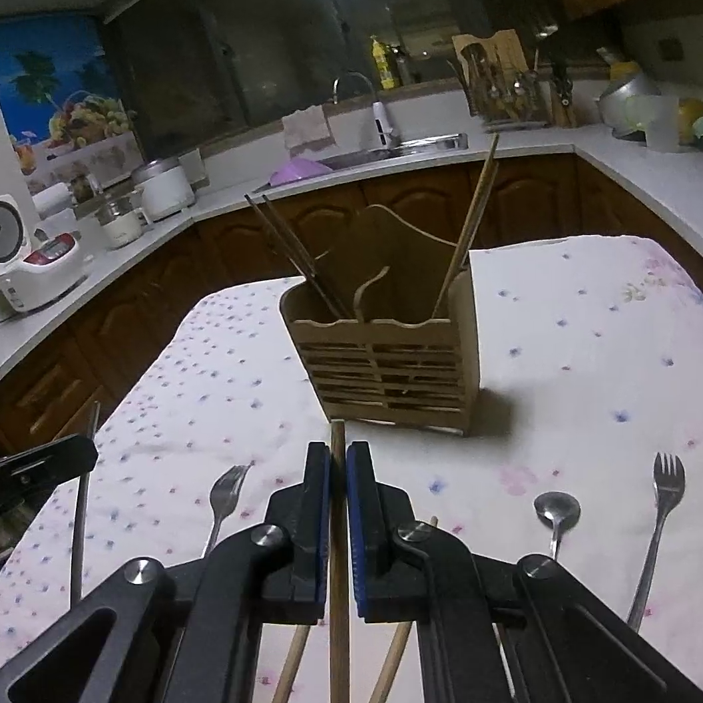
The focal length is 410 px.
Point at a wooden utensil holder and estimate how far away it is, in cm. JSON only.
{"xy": [407, 367], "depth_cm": 31.8}
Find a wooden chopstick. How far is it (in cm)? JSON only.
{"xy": [381, 691], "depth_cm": 17.8}
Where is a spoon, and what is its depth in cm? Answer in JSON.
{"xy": [555, 508], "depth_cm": 24.5}
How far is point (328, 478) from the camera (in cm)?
10.3
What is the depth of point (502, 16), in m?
1.245
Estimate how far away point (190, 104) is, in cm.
190.6
